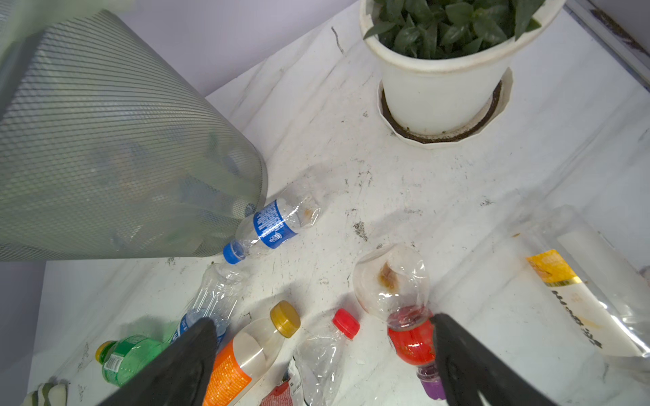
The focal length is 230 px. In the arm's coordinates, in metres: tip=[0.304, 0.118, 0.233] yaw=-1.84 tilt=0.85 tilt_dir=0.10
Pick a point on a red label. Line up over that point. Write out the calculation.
Red label: pixel (411, 341)
Going straight down, the gripper lands at: (385, 290)
Gap right in the picture ≈ 0.028 m
Gap up in the picture ≈ -0.040 m
Picture right, in the arm's axes = (cos(yaw), sin(yaw)) = (cos(-1.84), sin(-1.84)) = (-0.266, -0.964)
Picture up, in the arm's axes = (-sin(yaw), cos(yaw)) = (0.964, -0.266)
Move = gap right · picture right + gap up · picture up = 0.028 · (-0.266, -0.964) + (-0.040) · (0.964, -0.266) = (-0.046, -0.016) m
New position = tip + move = (0.304, 0.118) + (-0.046, -0.016) = (0.258, 0.102) m
Distance to move = √((-0.046)² + (-0.016)²) = 0.049 m
Lined up already (within 0.02 m)? 0.049 ≥ 0.02, so no
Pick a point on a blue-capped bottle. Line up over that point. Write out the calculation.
Blue-capped bottle: pixel (289, 215)
Going straight down, the gripper lands at: (385, 290)
Gap right in the picture ≈ -0.106 m
Gap up in the picture ≈ 0.089 m
Picture right, in the arm's axes = (cos(yaw), sin(yaw)) = (cos(-1.84), sin(-1.84)) = (-0.266, -0.964)
Picture up, in the arm's axes = (-sin(yaw), cos(yaw)) = (0.964, -0.266)
Move = gap right · picture right + gap up · picture up = -0.106 · (-0.266, -0.964) + 0.089 · (0.964, -0.266) = (0.114, 0.079) m
New position = tip + move = (0.304, 0.118) + (0.114, 0.079) = (0.418, 0.197) m
Distance to move = √(0.114² + 0.079²) = 0.139 m
Lined up already (within 0.02 m)? 0.139 ≥ 0.02, so no
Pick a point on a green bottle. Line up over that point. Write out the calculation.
Green bottle: pixel (125, 356)
Going straight down, the gripper lands at: (385, 290)
Gap right in the picture ≈ -0.369 m
Gap up in the picture ≈ -0.086 m
Picture right, in the arm's axes = (cos(yaw), sin(yaw)) = (cos(-1.84), sin(-1.84)) = (-0.266, -0.964)
Picture up, in the arm's axes = (-sin(yaw), cos(yaw)) = (0.964, -0.266)
Move = gap right · picture right + gap up · picture up = -0.369 · (-0.266, -0.964) + (-0.086) · (0.964, -0.266) = (0.015, 0.379) m
New position = tip + move = (0.304, 0.118) + (0.015, 0.379) = (0.319, 0.497) m
Distance to move = √(0.015² + 0.379²) = 0.379 m
Lined up already (within 0.02 m)? 0.379 ≥ 0.02, so no
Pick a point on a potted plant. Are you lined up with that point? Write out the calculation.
Potted plant: pixel (445, 45)
Going straight down, the gripper lands at: (385, 290)
Gap right in the picture ≈ 0.085 m
Gap up in the picture ≈ 0.196 m
Picture right, in the arm's axes = (cos(yaw), sin(yaw)) = (cos(-1.84), sin(-1.84)) = (-0.266, -0.964)
Picture up, in the arm's axes = (-sin(yaw), cos(yaw)) = (0.964, -0.266)
Move = gap right · picture right + gap up · picture up = 0.085 · (-0.266, -0.964) + 0.196 · (0.964, -0.266) = (0.166, -0.134) m
New position = tip + move = (0.304, 0.118) + (0.166, -0.134) = (0.470, -0.016) m
Distance to move = √(0.166² + (-0.134)²) = 0.213 m
Lined up (within 0.02 m)? 0.213 ≥ 0.02, so no
